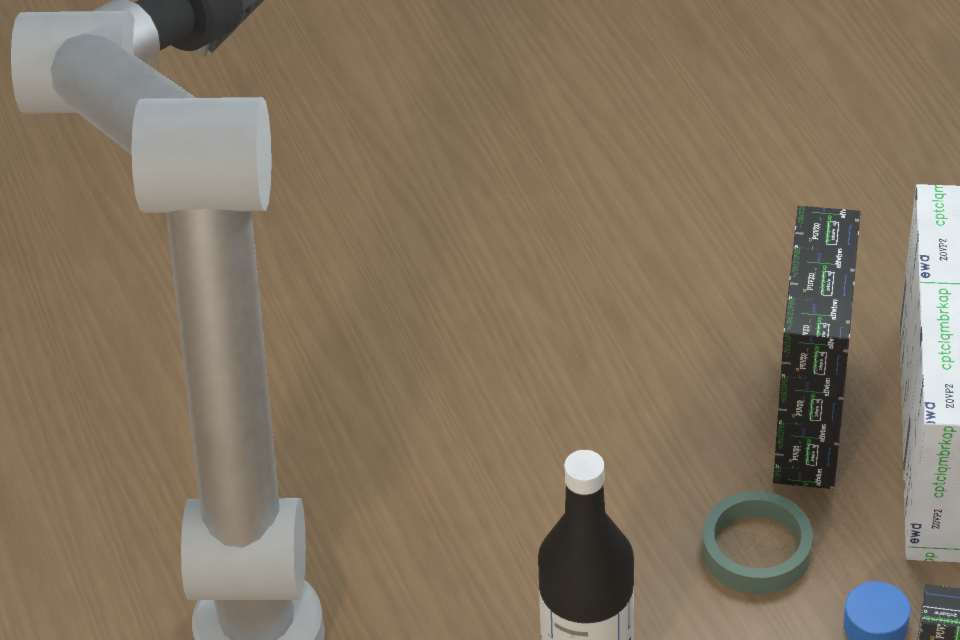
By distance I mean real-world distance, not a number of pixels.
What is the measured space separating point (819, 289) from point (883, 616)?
283 millimetres

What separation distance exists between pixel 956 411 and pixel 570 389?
1.365 feet

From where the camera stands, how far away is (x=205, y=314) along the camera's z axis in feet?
6.355

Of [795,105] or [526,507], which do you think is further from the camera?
[795,105]

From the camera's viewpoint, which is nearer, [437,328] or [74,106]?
[74,106]

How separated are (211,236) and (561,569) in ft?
1.239

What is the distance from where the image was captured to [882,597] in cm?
216.5

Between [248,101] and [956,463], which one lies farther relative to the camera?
[956,463]

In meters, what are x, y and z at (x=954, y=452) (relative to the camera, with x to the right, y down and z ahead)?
(0.395, 0.110, 2.111)

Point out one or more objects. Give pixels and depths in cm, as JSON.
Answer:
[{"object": "box", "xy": [816, 346], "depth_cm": 214.5}]

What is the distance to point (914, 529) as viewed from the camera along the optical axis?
219.1cm

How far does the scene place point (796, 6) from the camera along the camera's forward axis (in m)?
2.731

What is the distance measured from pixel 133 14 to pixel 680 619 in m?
0.698

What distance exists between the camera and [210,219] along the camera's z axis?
74.42 inches

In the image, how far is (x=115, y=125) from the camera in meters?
1.968

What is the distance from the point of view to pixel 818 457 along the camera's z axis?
2250mm

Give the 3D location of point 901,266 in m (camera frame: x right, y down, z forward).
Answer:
(0.409, -0.052, 2.464)

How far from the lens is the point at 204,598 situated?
6.846 ft
